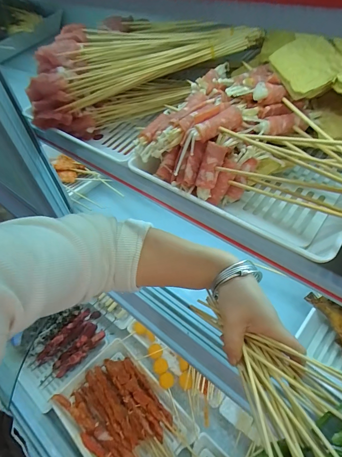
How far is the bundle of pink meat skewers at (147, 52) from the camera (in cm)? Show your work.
Edge pixels: (35, 125), (263, 30)
Actual span: about 33.7 cm
Span in pixels = sqrt((263 - 35)^2 + (125 - 30)^2) = 247 px
Focal length: about 280 px
Distance = focal length * actual span / span in pixels = 280 * 33.7 / 247 = 38.2 cm
